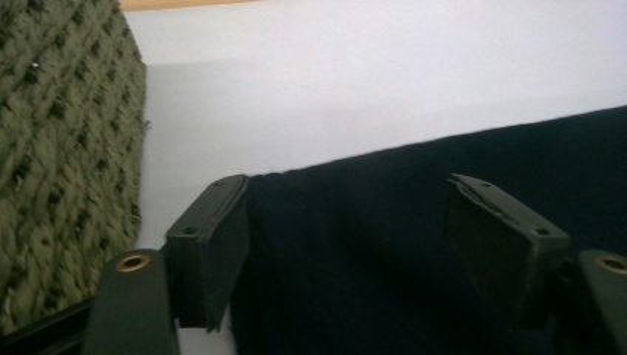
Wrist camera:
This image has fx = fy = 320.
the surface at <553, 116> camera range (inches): 8.0
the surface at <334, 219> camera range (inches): 5.4
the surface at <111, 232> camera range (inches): 4.2
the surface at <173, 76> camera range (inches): 7.9
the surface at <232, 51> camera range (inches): 8.6
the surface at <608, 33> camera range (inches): 10.6
